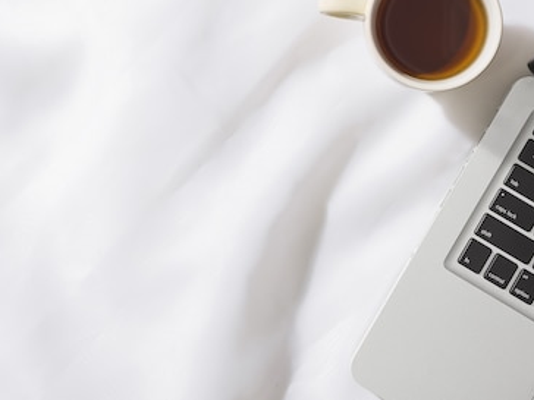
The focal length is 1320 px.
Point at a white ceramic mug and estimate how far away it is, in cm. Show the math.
Pixel: (427, 24)
Opposite edges: (319, 8), (500, 32)
Span in the image = √((500 - 319)² + (32 - 8)²) = 183 px
Actual span ≈ 11.4 cm
Depth = focal length · actual span / span in the image = 1320 · 11.4 / 183 = 82.2 cm
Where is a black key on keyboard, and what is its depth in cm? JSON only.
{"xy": [506, 239], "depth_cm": 82.0}
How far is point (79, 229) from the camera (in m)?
0.877
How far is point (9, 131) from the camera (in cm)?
88.2
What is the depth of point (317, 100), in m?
0.873
